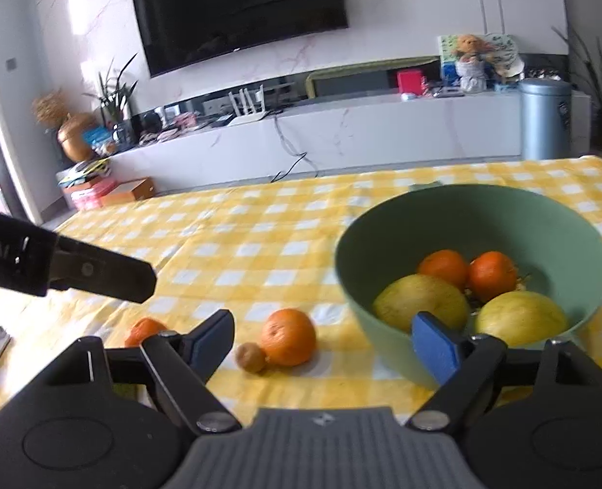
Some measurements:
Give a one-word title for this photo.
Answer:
Fruit
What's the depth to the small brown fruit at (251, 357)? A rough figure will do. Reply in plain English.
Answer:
The picture puts the small brown fruit at (251, 357) at a depth of 27cm.
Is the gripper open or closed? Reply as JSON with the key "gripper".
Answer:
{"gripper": "open"}
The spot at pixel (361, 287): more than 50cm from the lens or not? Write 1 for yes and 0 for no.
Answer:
0
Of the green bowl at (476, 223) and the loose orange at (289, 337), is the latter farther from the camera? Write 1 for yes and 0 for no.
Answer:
0
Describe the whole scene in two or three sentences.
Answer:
A black gripper with blue pads reaches over a table covered in a yellow and white checked cloth. A green bowl on the right holds yellow-green and orange fruit, and more fruit lies loose on the table. Behind it, a marble-look wall has a dark TV above a long ledge cluttered with small items.
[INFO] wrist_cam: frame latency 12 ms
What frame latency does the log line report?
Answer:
12 ms
